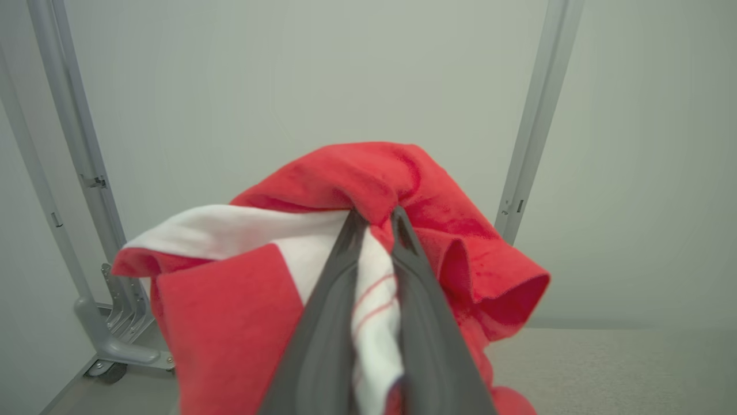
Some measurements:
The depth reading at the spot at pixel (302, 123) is 0.548 meters.
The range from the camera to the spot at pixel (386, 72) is 0.504 meters.
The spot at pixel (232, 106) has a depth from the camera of 0.539 meters.
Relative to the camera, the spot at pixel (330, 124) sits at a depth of 0.545 meters.
